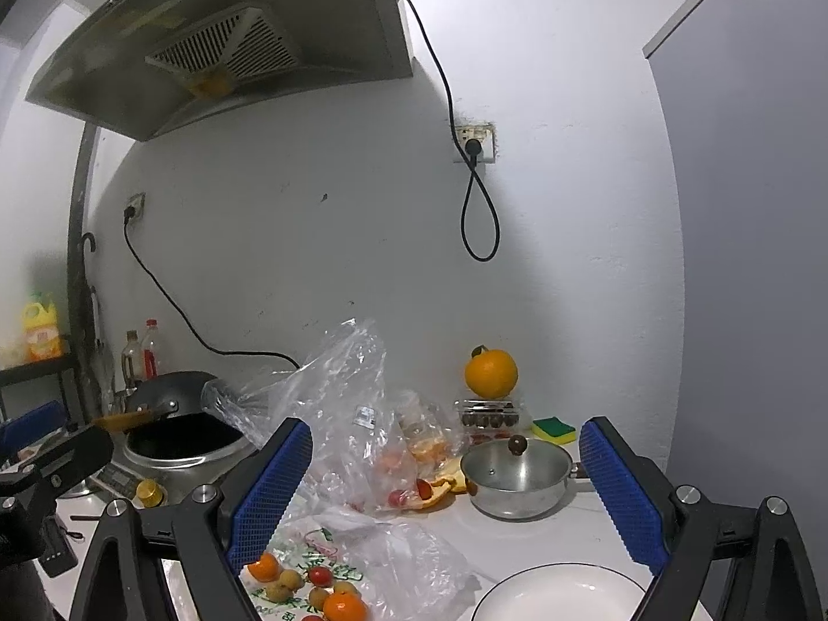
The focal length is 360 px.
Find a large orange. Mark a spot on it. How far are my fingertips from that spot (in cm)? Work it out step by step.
Where the fingertips would meet: pixel (447, 416), depth ≈ 12.9 cm
Large orange: pixel (491, 373), depth ≈ 61.9 cm
Forward = object depth − fingertip depth = 61.9 − 12.9 = 49.0 cm
Right of the fingertips ≈ 8.0 cm
Down from the fingertips ≈ 6.0 cm
Distance = √(forward² + right² + down²) = √(49.0² + 8.0² + 6.0²) = 50.0 cm
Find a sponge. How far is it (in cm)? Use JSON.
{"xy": [553, 429], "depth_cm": 69.9}
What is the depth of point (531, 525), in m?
0.426
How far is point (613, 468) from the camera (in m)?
0.088
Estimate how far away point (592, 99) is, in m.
0.693
